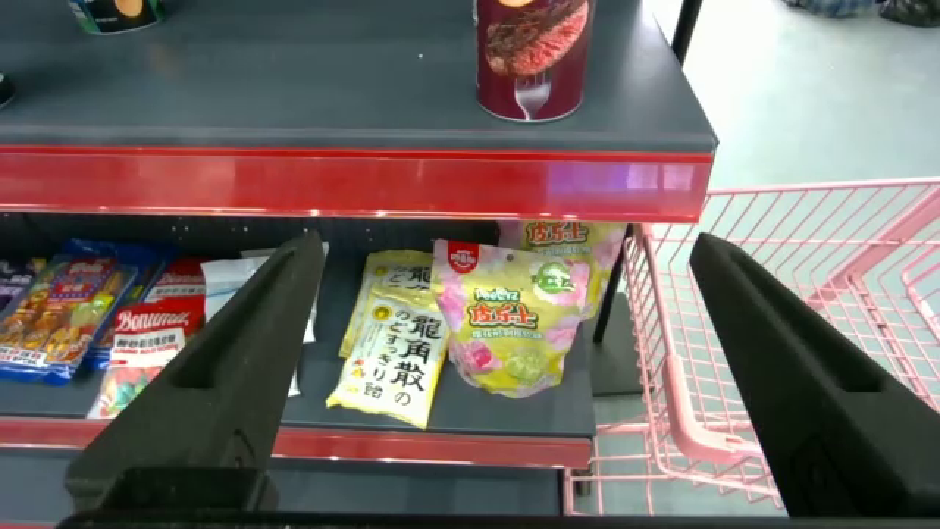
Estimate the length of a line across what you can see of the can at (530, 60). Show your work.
True size ≈ 5.9 cm
Endpoints: (478, 60), (586, 60)
Size in the image = 586 − 478 = 108 px
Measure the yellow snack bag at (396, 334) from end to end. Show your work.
True size ≈ 17.8 cm
Endpoints: (376, 414), (408, 290)
Size in the image = √((408 − 376)² + (414 − 290)²) = 128 px
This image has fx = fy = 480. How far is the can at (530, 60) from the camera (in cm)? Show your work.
Depth = focal length × true size ÷ size in the image = 480 × 5.9 ÷ 108 = 26.2 cm
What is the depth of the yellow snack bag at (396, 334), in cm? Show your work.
Depth = focal length × true size ÷ size in the image = 480 × 17.8 ÷ 128 = 66.8 cm
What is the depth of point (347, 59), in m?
0.35
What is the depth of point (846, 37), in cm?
241.1
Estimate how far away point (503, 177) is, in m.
0.28
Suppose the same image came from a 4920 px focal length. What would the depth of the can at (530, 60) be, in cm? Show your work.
Depth = focal length × true size ÷ size in the image = 4920 × 5.9 ÷ 108 = 268.8 cm
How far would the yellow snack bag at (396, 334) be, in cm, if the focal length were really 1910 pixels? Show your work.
Depth = focal length × true size ÷ size in the image = 1910 × 17.8 ÷ 128 = 265.6 cm
